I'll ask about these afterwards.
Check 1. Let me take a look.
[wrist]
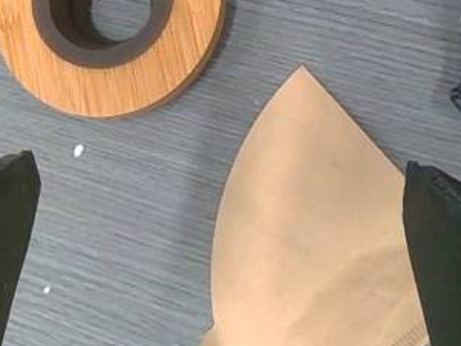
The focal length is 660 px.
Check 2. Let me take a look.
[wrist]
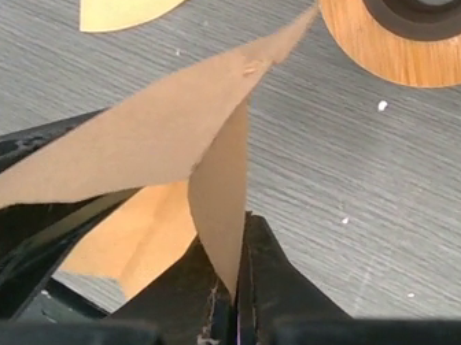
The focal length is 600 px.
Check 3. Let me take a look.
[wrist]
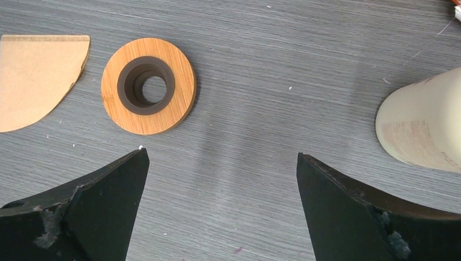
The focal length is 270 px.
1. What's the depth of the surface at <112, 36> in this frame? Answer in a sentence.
Along the camera's viewing axis, the surface at <112, 36> is 304 millimeters out.
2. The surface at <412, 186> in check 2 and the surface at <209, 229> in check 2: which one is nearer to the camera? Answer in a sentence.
Comparing the surface at <412, 186> in check 2 and the surface at <209, 229> in check 2, the smaller distance from the camera belongs to the surface at <209, 229> in check 2.
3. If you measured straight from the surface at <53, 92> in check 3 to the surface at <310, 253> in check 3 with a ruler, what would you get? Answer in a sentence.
The 3D distance between the surface at <53, 92> in check 3 and the surface at <310, 253> in check 3 comes to 334 millimeters.
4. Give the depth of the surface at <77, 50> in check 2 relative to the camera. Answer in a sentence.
The range from the camera to the surface at <77, 50> in check 2 is 352 millimeters.
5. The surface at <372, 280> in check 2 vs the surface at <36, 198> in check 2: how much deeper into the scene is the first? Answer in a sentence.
Along the optical axis, the surface at <372, 280> in check 2 is offset behind the surface at <36, 198> in check 2 by 198 millimeters.
